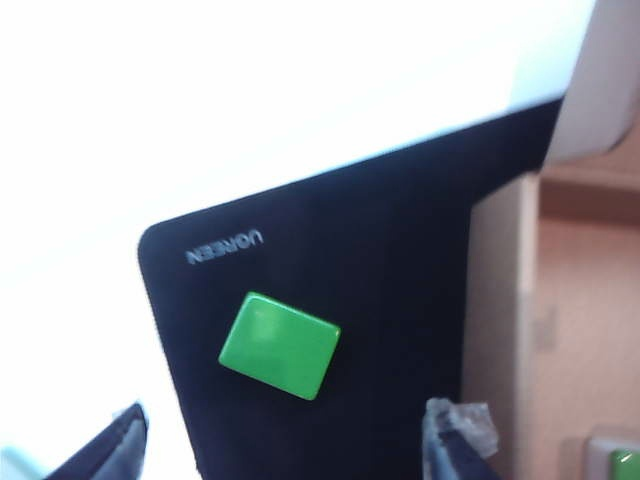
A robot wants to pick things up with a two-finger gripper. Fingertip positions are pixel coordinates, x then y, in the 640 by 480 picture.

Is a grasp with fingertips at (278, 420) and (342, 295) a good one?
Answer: Yes

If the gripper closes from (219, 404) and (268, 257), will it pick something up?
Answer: Yes

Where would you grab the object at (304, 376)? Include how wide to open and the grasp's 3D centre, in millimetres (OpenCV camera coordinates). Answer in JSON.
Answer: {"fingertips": [[259, 402], [306, 286]], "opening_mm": 56, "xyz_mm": [-21, 47, 210]}

